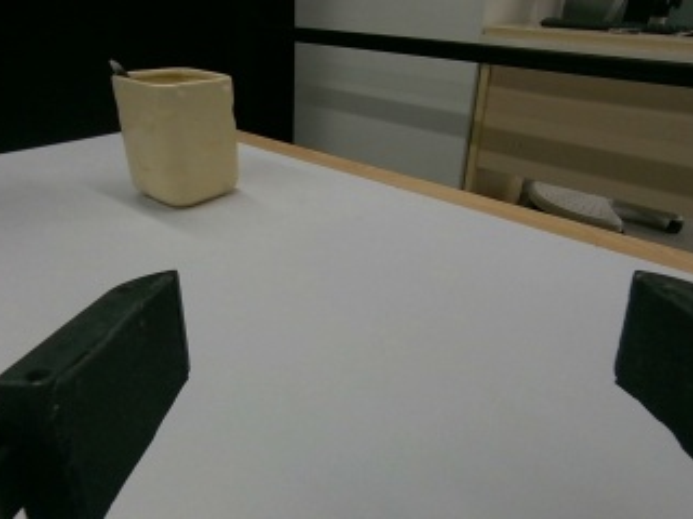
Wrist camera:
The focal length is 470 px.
Q1. 1.7 in of clearance, enough for the cup at (176, 115)? (Y/N)
A1. N

Q2. Estimate how far from the lens the cup at (176, 115) is. Report lengths in inches. Tell me briefly.
A2. Somewhere near 15.2 in.

